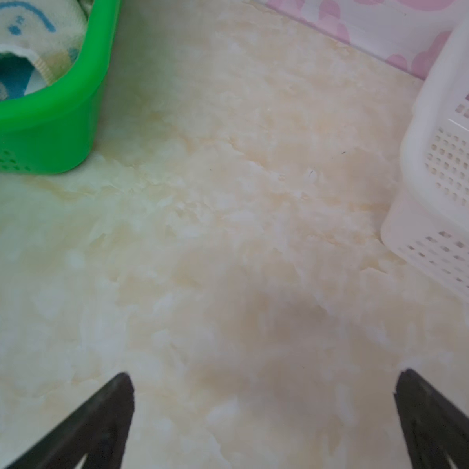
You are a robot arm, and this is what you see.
Align with the green basket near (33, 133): left or right? Reply in plain English.
=> For alignment with the green basket, the direction of travel is left.
What is the forward (approach-axis) distance from the jaw tips to the green basket? Reply in plain English.
=> Along the tool axis, the green basket sits beyond the tool tip by 13.0 cm.
Up or down from the gripper's aim in the wrist cam: how far to the green basket? Reply in plain English.
=> Aligning the fingers with the green basket, as seen in the wrist camera, takes a vertical move of 6.5 cm up.
